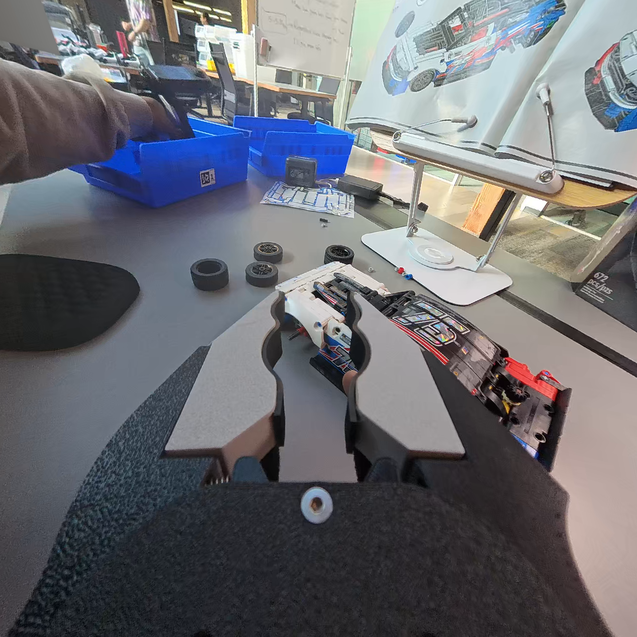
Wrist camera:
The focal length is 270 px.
range to the point at (315, 290)	11.0 inches
estimated depth of the point at (411, 100)	14.2 inches
3D distance between the point at (279, 203) and the point at (597, 550)	24.6 inches
depth to the point at (279, 203)	22.5 inches
camera depth of the point at (269, 105)	124.9 inches
camera-to-point at (503, 116) distance	11.8 inches
the point at (597, 550) depth value	7.0 inches
sensor-to-point at (64, 457) distance	7.2 inches
